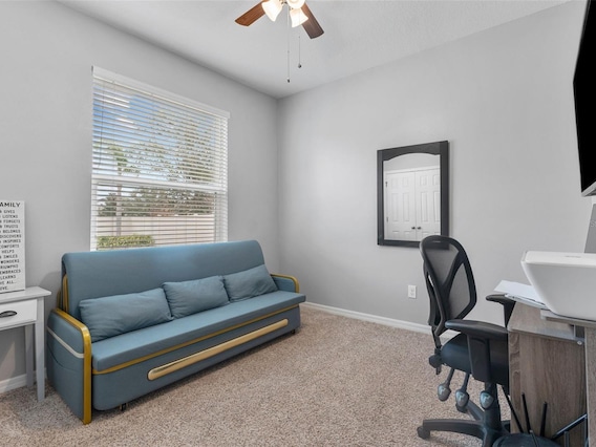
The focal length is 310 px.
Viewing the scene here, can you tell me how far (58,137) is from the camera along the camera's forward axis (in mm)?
2305

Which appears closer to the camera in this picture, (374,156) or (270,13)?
(270,13)

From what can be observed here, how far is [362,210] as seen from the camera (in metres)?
3.52

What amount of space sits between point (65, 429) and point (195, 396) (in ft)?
2.26

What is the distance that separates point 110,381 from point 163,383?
1.13 feet

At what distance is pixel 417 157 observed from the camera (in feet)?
10.2

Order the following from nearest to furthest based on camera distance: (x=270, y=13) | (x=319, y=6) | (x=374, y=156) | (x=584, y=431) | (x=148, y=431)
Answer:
(x=584, y=431)
(x=148, y=431)
(x=270, y=13)
(x=319, y=6)
(x=374, y=156)

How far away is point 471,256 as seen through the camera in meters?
2.83

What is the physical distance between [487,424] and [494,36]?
116 inches

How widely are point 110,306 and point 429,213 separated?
279cm

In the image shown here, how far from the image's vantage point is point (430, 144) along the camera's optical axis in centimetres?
302

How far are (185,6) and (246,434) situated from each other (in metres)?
2.95

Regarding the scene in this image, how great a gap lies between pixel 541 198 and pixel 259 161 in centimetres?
292

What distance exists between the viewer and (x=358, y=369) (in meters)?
2.37

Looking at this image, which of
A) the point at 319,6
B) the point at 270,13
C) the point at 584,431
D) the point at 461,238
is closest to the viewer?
the point at 584,431

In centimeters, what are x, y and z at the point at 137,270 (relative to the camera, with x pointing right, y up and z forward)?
(-128, -37, 247)

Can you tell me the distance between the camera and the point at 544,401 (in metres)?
1.10

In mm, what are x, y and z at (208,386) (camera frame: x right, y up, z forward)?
(-616, -1118, 2123)

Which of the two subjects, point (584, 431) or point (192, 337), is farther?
point (192, 337)

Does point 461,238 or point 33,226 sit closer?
point 33,226

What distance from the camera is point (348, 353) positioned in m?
2.66

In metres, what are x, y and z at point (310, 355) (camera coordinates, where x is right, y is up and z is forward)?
(0.10, -1.11, 2.62)

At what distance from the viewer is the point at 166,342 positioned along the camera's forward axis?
200cm
